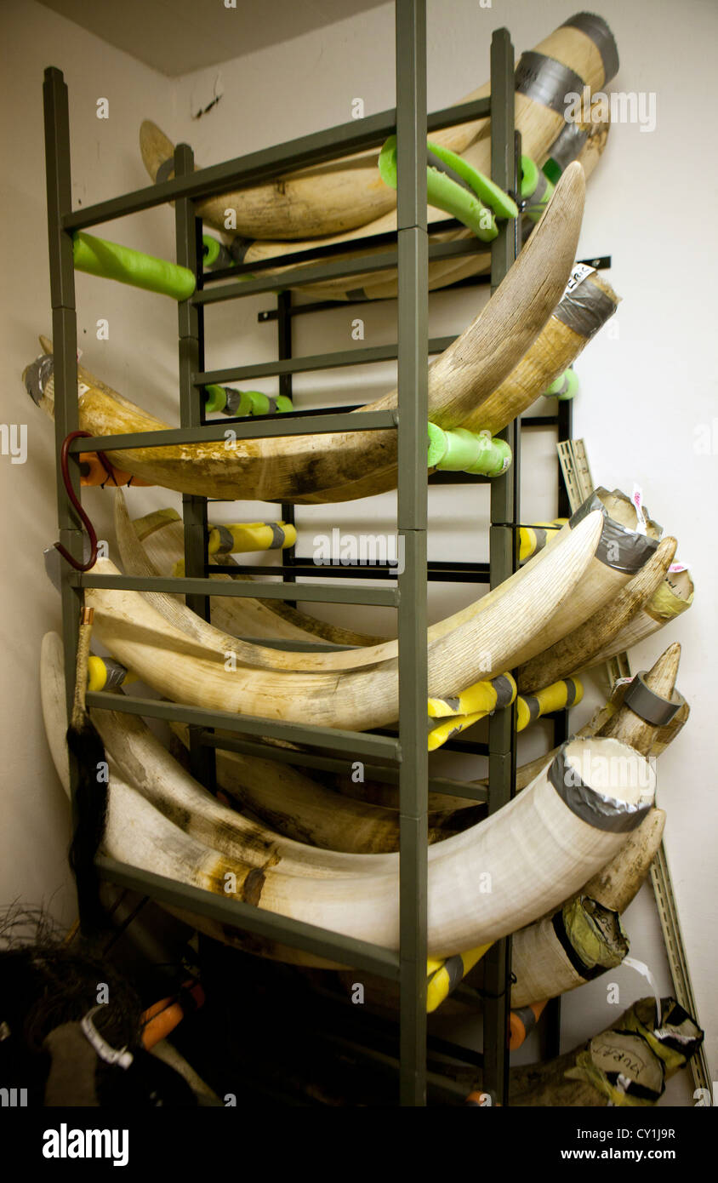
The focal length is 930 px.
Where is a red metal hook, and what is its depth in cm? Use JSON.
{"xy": [76, 506], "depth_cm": 183.6}
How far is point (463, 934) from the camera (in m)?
1.555
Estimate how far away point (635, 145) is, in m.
2.240
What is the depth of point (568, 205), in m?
1.404
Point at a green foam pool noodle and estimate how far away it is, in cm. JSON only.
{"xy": [132, 266], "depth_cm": 194.0}
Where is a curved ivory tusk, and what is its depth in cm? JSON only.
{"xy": [458, 864], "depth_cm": 159.7}
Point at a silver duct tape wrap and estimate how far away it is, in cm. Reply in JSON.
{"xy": [594, 800], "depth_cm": 146.2}
